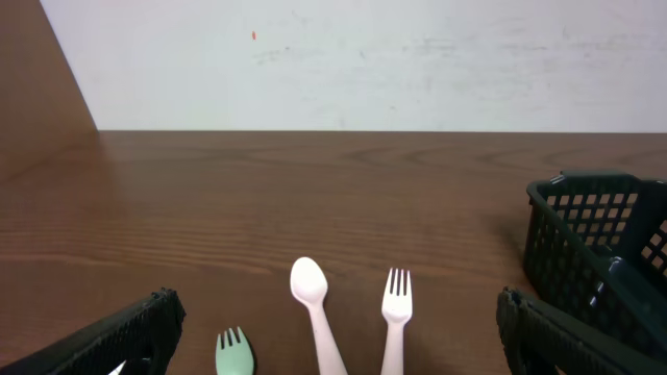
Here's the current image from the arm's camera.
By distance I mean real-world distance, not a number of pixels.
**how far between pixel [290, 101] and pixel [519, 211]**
Around 39.9 cm.

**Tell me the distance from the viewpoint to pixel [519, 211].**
Around 40.3 cm.

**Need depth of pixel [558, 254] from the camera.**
Around 25.2 cm.

